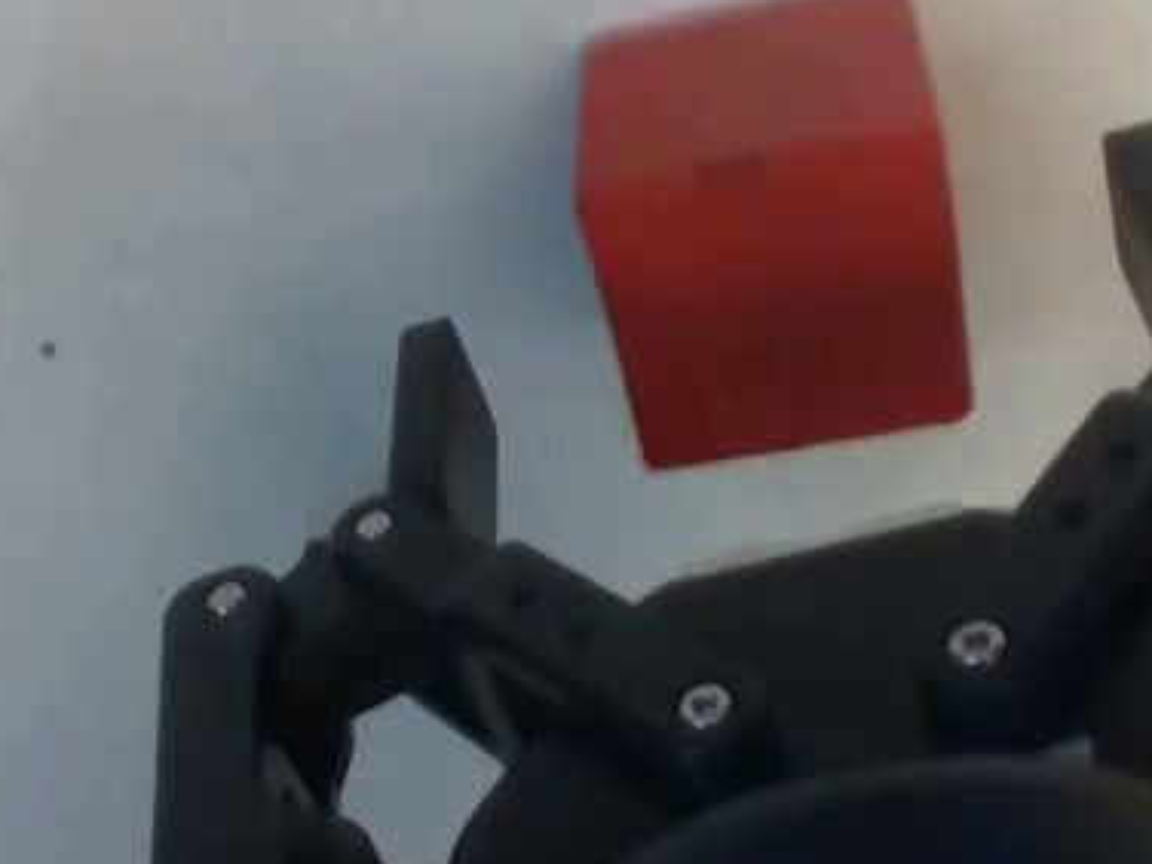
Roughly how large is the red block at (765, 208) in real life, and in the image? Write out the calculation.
True size ≈ 6.7 cm
Endpoints: (729, 8), (809, 445)
Size in pixels = √((809 - 729)² + (445 - 8)²) = 444 px
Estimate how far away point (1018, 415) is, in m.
0.325
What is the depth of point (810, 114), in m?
0.248
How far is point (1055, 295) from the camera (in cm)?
31.0
